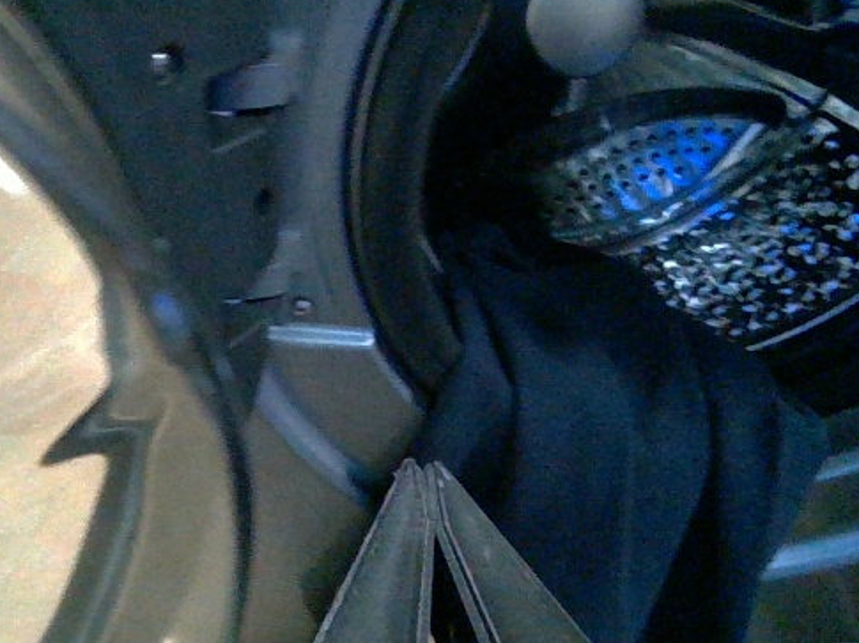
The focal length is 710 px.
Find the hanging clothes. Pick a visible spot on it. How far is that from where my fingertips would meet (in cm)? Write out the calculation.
Where the fingertips would meet: at (416, 484), depth ≈ 10.2 cm
Hanging clothes: at (611, 454), depth ≈ 39.2 cm
Ahead = object depth − fingertip depth = 39.2 − 10.2 = 29.0 cm
Right of the fingertips ≈ 13.8 cm
Down from the fingertips ≈ 3.6 cm
Distance = √(ahead² + right² + down²) = √(29.0² + 13.8² + 3.6²) = 32.3 cm
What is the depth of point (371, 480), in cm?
42.0
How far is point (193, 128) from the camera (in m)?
0.224
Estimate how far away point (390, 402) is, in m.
0.385
